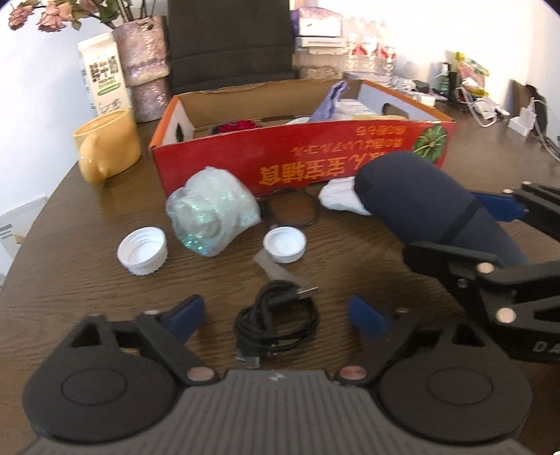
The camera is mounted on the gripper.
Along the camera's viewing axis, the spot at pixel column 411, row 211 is thirteen centimetres out.
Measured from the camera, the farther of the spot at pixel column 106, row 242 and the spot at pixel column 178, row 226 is the spot at pixel column 106, row 242.
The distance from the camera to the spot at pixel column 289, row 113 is forty-two centimetres.
